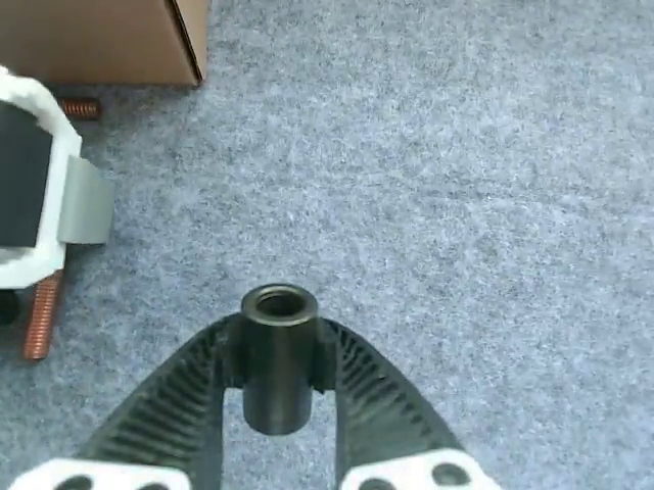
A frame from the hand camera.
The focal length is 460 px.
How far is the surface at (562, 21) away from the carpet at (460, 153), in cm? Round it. approx 8 centimetres
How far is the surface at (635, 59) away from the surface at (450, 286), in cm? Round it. approx 14 centimetres
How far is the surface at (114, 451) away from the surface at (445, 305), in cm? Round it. approx 14 centimetres
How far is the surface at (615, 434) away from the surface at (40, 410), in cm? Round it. approx 22 centimetres
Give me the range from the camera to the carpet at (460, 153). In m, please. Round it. 0.20 metres from the camera.
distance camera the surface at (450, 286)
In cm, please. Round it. About 19 centimetres.
